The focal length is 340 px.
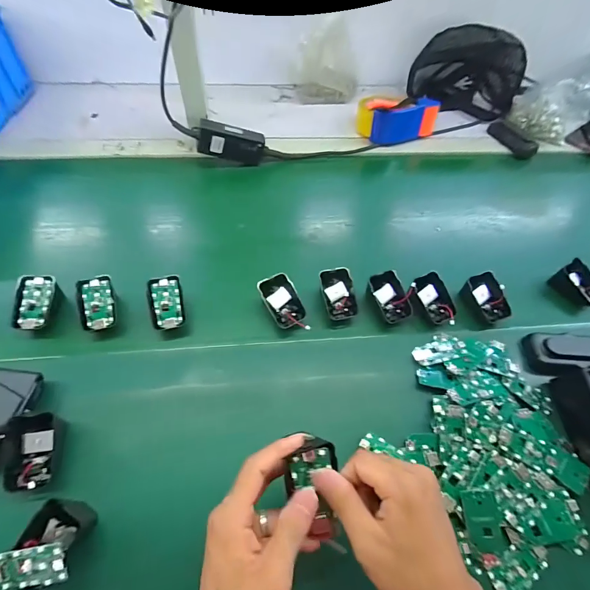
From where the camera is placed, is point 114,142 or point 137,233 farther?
point 137,233

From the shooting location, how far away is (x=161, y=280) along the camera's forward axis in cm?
44.6

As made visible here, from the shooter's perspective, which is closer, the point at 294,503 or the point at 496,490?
the point at 294,503

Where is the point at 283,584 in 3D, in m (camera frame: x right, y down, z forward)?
(-0.007, 0.188, 0.223)

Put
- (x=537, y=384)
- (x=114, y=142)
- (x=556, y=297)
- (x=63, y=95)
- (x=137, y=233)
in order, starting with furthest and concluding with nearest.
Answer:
1. (x=137, y=233)
2. (x=63, y=95)
3. (x=114, y=142)
4. (x=556, y=297)
5. (x=537, y=384)

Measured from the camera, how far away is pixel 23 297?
1.416 ft

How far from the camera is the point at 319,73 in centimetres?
73.0

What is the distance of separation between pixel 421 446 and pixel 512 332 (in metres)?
0.209

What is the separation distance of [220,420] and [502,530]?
1.038 feet

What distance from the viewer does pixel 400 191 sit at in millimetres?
869

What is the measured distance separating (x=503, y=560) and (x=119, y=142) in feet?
2.741

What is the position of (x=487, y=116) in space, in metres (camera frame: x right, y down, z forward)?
(0.455, -0.424, 0.812)

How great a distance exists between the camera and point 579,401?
15.25 inches

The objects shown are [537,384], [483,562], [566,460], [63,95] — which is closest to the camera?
[483,562]

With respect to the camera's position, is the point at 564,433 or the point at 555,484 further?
the point at 564,433

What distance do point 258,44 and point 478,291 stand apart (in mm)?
737

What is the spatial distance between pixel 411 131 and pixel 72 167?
0.790 metres

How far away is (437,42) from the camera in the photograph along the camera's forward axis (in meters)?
0.723

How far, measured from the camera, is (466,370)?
412mm

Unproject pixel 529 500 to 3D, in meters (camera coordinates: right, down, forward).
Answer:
(0.236, 0.206, 0.345)

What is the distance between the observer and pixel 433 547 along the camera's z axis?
8.96 inches

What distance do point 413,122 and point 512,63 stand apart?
29.7cm

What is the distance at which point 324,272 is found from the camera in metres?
0.460
